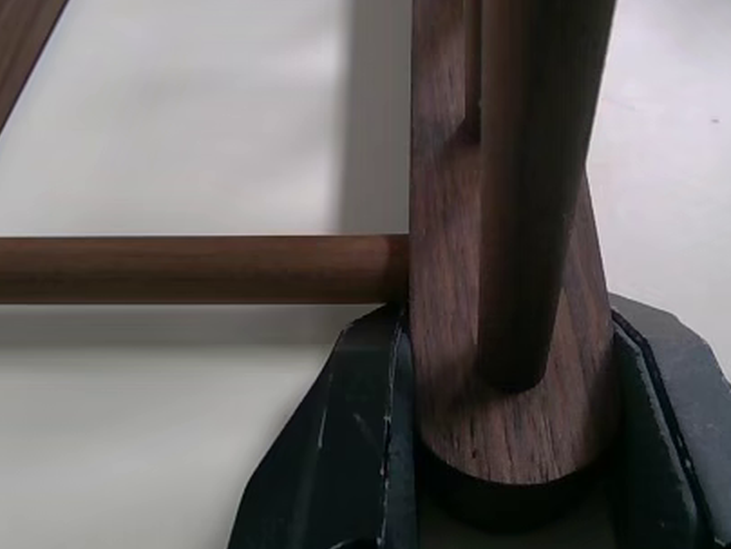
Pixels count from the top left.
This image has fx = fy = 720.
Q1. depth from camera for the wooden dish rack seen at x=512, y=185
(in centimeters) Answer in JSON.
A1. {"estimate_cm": 5.6}

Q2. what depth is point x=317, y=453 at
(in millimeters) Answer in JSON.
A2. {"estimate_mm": 68}

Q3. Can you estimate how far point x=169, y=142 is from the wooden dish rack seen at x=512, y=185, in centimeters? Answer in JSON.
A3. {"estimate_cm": 9.4}

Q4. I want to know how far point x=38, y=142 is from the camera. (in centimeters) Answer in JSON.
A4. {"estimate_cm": 14.2}

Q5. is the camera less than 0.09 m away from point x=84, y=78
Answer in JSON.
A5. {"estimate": false}

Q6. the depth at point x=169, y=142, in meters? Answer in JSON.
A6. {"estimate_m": 0.135}

